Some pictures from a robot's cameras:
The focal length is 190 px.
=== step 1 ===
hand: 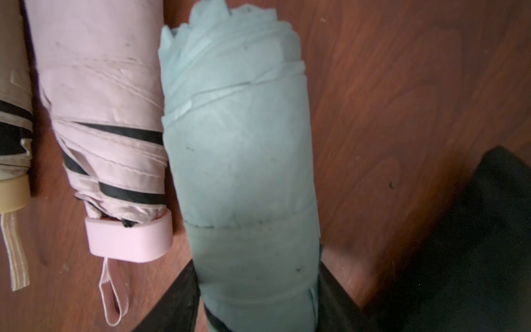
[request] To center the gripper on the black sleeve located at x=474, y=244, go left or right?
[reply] right
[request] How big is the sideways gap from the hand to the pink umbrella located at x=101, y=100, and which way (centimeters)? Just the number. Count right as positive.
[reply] -7.5
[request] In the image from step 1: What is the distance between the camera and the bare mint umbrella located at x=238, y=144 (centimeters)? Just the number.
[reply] 6.5
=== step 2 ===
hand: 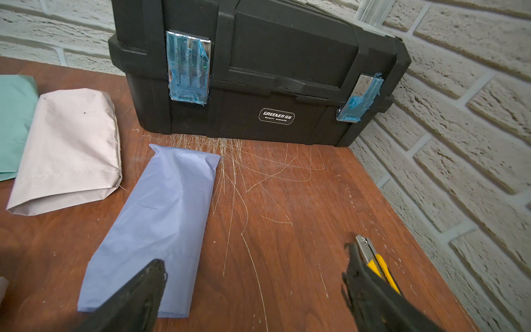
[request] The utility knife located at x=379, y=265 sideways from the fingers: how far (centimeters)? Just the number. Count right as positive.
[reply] 14.7
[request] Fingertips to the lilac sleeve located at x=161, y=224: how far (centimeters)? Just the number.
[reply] 12.2
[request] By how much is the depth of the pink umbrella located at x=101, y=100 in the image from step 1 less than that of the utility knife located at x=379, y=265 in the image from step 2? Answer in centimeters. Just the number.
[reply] 14.1
